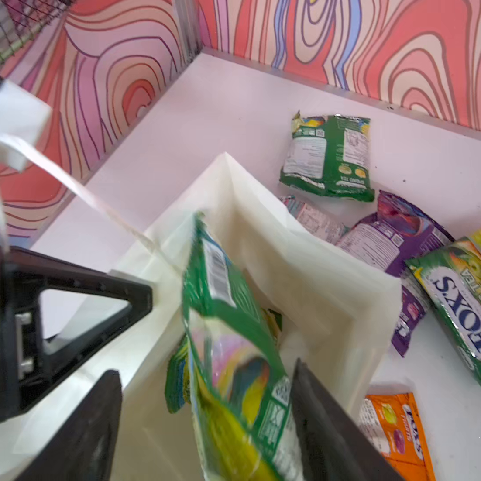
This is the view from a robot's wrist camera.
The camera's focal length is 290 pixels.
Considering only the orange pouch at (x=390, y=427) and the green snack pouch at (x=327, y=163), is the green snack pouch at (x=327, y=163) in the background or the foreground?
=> The background.
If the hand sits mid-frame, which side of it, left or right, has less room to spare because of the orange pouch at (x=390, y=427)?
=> Right.
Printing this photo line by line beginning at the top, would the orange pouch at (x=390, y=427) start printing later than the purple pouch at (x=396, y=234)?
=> Yes.
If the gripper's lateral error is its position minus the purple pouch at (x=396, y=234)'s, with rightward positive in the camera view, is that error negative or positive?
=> Negative.
